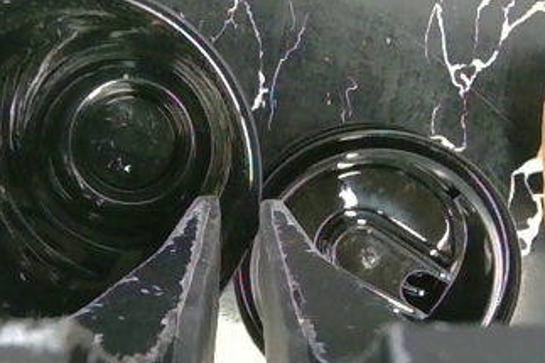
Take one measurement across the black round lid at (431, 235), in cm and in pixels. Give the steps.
Real size ≈ 8.3 cm
Endpoints: (307, 139), (515, 300)
Size in the image = √((515 − 307)² + (300 − 139)²) = 263 px
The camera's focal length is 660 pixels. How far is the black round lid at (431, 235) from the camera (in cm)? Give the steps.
Depth = focal length × real size ÷ size in the image = 660 × 8.3 ÷ 263 = 20.8 cm
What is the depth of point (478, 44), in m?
0.29
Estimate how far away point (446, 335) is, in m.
0.04
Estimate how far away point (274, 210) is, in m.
0.14
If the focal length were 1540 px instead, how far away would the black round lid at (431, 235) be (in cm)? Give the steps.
Depth = focal length × real size ÷ size in the image = 1540 × 8.3 ÷ 263 = 48.6 cm
